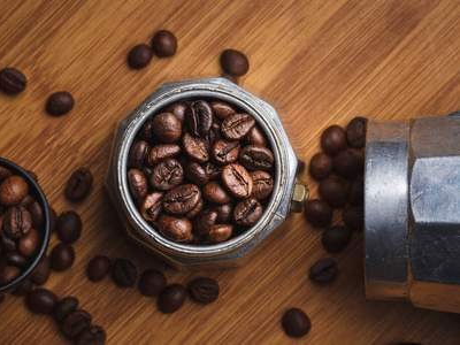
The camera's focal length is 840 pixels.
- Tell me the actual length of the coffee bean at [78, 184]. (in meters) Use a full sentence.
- The overall length of the coffee bean at [78, 184] works out to 0.014 m.
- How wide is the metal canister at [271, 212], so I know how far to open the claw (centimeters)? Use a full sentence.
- The width of the metal canister at [271, 212] is 6.3 cm.
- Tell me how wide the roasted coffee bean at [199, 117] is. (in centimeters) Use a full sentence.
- The real width of the roasted coffee bean at [199, 117] is roughly 0.9 cm.
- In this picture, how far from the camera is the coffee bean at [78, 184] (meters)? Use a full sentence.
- Looking through the camera, the coffee bean at [78, 184] is about 0.316 m away.
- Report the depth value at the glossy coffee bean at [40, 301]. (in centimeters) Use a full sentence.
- In camera coordinates, the glossy coffee bean at [40, 301] has a depth of 31.5 cm.
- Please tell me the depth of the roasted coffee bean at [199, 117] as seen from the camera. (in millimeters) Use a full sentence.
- The roasted coffee bean at [199, 117] is at a depth of 278 mm.
